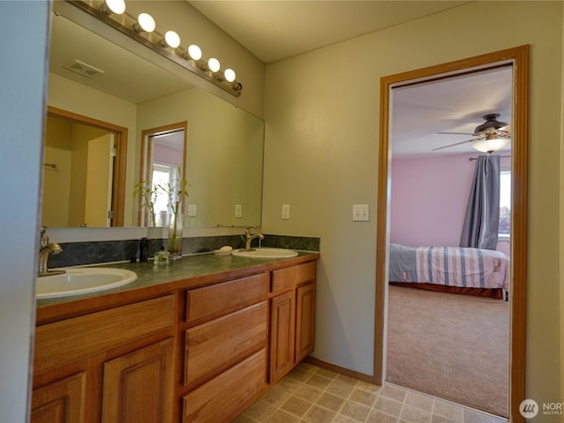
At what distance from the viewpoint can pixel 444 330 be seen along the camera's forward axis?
8.77 feet

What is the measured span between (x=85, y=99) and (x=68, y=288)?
2.85ft

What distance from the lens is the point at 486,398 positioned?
1651 millimetres

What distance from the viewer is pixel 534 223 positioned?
139 centimetres

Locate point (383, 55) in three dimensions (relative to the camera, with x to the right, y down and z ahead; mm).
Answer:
(692, -1061, 1864)

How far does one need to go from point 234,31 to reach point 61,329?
2.00 meters

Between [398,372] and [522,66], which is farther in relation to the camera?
[398,372]

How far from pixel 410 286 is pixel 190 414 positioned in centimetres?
394

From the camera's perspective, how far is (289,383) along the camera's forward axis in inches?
72.0

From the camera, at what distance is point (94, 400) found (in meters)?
0.89

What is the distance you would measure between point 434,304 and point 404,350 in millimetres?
1511

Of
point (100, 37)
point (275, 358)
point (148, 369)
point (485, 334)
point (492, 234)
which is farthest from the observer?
point (492, 234)

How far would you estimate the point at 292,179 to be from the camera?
2.21m

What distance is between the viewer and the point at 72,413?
844 mm

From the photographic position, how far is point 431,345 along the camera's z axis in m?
2.35

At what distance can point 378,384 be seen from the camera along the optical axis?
1.79 m

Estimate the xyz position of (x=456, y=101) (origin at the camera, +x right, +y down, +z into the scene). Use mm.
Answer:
(1814, -1142, 2805)

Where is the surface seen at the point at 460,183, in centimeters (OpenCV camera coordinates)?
(341, -53, 516)

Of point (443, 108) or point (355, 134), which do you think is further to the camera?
point (443, 108)

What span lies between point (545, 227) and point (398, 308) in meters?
2.22

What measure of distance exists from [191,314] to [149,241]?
60 centimetres

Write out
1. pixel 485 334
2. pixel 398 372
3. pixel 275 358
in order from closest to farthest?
pixel 275 358 < pixel 398 372 < pixel 485 334

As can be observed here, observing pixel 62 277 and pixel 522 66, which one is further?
pixel 522 66
